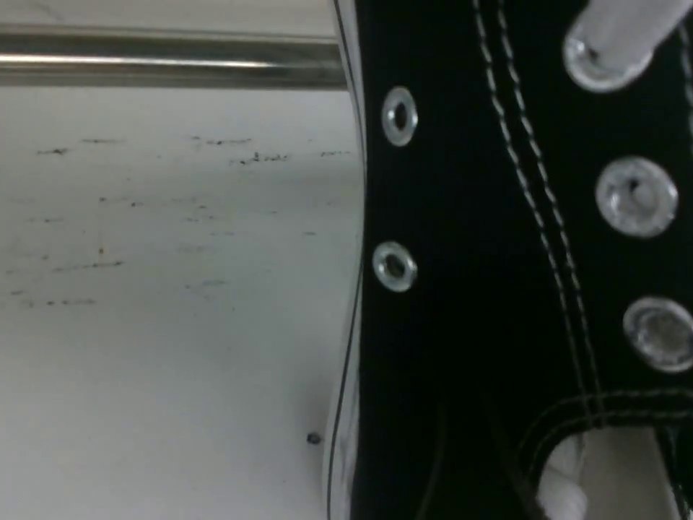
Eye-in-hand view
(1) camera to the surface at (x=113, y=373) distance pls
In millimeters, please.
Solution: 178
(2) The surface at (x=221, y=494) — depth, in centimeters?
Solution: 17.9
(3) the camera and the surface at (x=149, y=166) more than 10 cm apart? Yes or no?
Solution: yes
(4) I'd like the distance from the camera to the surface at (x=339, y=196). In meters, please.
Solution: 0.212
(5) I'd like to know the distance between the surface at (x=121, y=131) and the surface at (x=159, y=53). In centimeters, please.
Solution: 2.9
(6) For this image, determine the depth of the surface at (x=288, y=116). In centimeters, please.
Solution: 21.4
